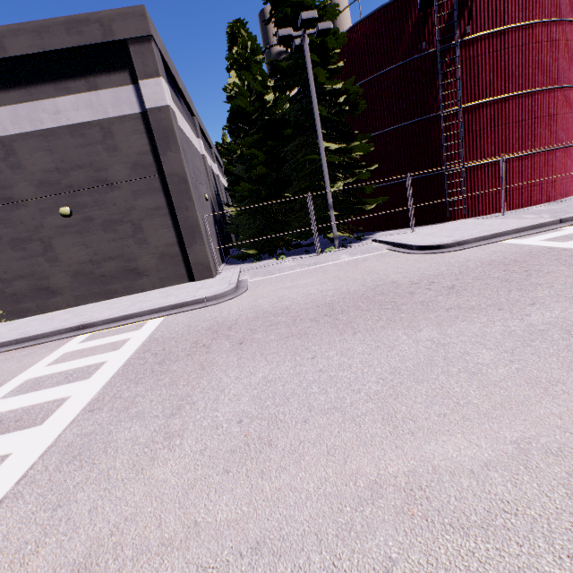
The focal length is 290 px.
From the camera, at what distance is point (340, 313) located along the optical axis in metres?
6.76

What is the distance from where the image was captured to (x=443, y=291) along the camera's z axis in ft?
22.4

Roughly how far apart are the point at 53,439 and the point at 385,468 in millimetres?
4656

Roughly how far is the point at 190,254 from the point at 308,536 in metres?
12.4

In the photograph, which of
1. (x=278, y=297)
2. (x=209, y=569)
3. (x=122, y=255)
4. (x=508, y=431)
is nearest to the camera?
(x=209, y=569)

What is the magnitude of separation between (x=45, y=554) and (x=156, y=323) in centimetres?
686

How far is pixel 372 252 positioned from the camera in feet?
43.6

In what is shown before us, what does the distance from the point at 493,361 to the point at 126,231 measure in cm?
1399

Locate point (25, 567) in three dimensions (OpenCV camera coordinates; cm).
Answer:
(-228, 245, 250)

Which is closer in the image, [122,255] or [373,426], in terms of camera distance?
[373,426]

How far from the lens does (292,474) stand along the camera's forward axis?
9.37 ft

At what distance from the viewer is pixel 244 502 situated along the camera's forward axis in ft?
8.77

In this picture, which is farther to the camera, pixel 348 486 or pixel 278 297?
pixel 278 297

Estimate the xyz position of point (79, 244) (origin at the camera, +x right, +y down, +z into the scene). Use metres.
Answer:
(-9.31, -1.87, 12.87)

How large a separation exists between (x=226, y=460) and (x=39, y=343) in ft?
31.6

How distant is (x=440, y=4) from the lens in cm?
1473

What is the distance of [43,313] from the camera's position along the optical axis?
43.8 feet

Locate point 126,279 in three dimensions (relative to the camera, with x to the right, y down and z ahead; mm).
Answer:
(-7500, -315, 13445)

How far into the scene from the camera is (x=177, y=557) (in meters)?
2.33

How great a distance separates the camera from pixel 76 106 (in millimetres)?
11711

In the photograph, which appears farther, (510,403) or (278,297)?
(278,297)

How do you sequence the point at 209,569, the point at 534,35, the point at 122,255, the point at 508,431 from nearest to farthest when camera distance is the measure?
the point at 209,569 → the point at 508,431 → the point at 122,255 → the point at 534,35

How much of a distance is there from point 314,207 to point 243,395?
14.4 metres
